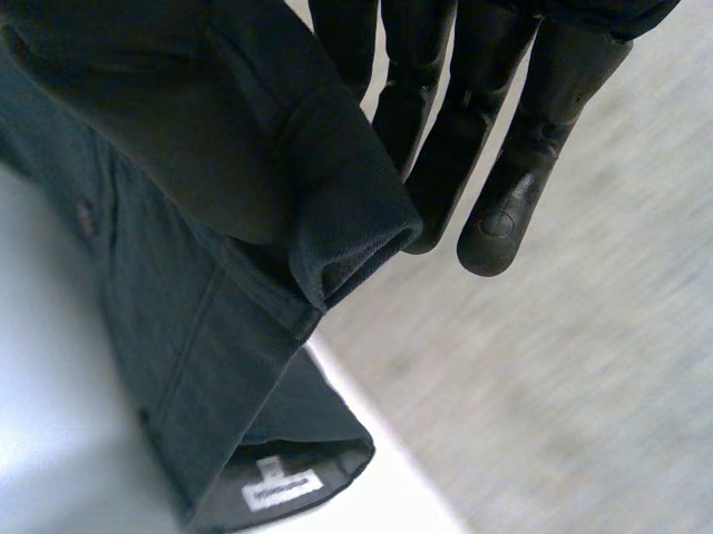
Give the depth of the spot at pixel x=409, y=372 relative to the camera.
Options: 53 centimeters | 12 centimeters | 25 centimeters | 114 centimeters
53 centimeters
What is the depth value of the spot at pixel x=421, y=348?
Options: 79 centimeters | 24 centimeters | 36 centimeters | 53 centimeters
53 centimeters
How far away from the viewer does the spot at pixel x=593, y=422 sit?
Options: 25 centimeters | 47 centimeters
47 centimeters
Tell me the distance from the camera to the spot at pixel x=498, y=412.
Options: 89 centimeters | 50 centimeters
50 centimeters
